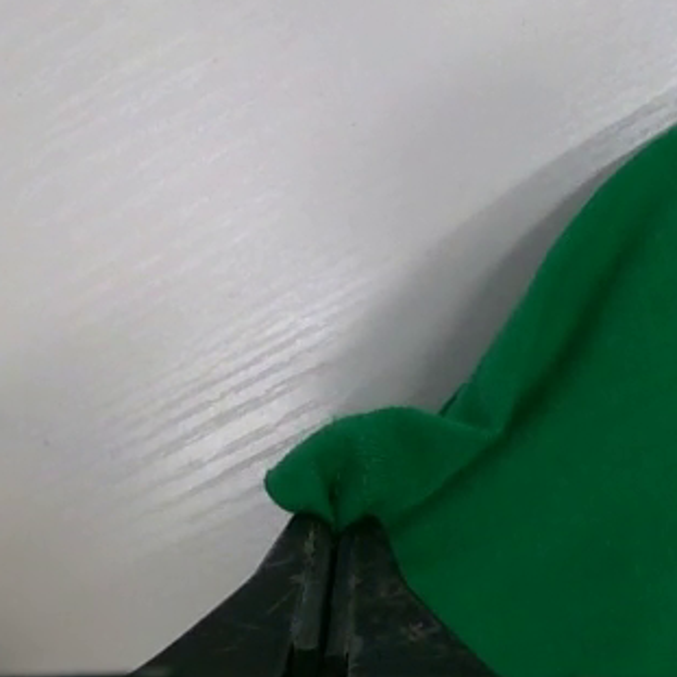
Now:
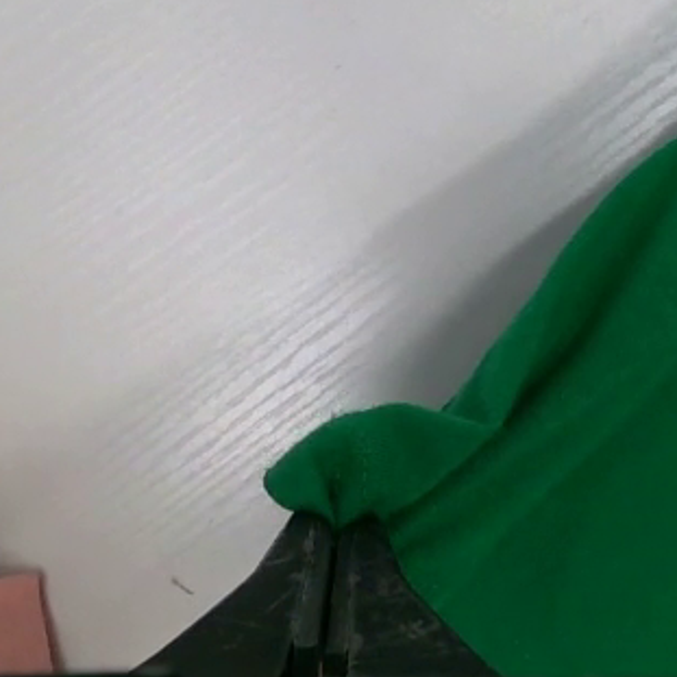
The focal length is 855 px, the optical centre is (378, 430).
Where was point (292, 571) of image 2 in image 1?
on the gripper
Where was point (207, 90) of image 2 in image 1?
[332, 263]
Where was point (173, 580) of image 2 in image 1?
out of view
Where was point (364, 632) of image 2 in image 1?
on the gripper
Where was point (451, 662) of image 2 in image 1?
on the gripper
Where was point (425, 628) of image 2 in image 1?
on the gripper
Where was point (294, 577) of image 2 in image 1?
on the gripper
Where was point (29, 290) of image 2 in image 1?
[104, 466]
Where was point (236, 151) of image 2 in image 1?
[359, 334]
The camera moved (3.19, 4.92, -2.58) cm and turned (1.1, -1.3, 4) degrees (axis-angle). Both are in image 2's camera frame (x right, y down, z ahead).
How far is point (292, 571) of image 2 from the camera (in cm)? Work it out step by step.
Match in image 1: it moves with the camera, so can't triangulate
Depth ~ 10.9 cm
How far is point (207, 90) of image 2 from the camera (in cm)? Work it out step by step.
Match in image 1: (332, 263)
Lens distortion: small
Corrected for the turn = (332, 263) rotated by (-1.1, 1.3, -4) degrees = (341, 283)
Disparity in y = 283 - 90 = 193 px
Pixels from centre = 283 - 430 = -147 px
Depth = (focal length * move down - pixels from centre * move ahead) / disparity = (855 * 4.92 - (-147) * (-2.58)) / 193 = (4206.6 - 379.26) / 193 = 3827.34 / 193 = 19.8 cm
